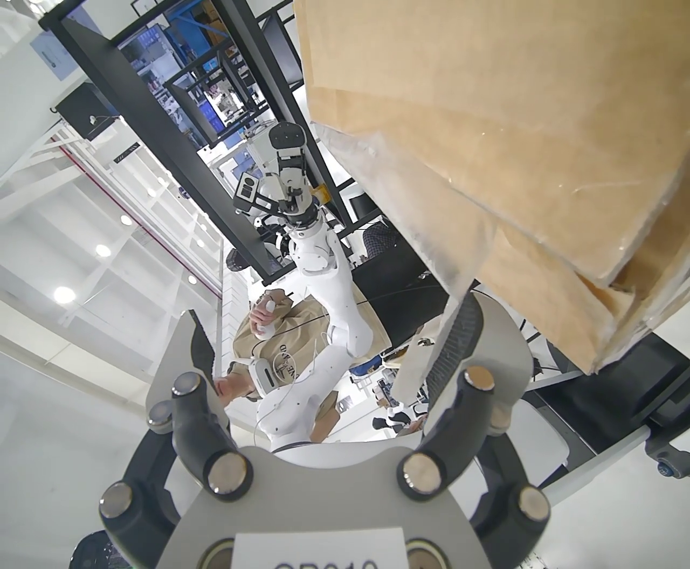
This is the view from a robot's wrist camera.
The camera is separated from point (x=436, y=110) by 100 millimetres.
Relative to the camera, point (x=500, y=410) is deeper than point (x=420, y=544) by 27 millimetres.
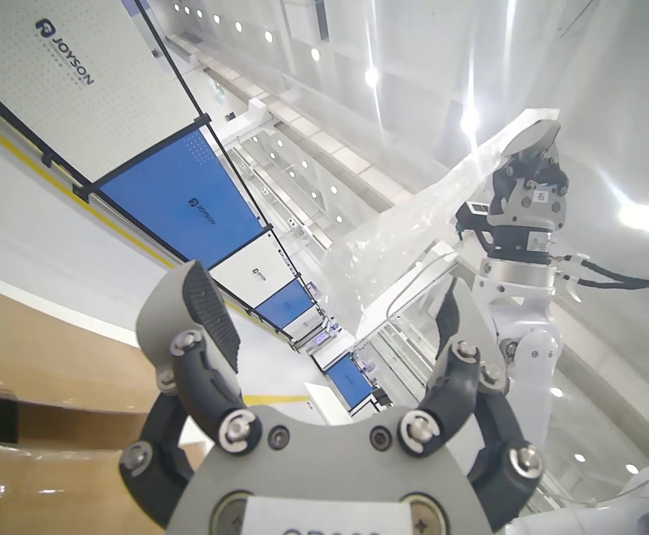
The camera is separated from point (x=204, y=416) by 66 millimetres.
Relative to the camera, point (x=338, y=372) is deeper than point (x=167, y=264) by 3771 millimetres.
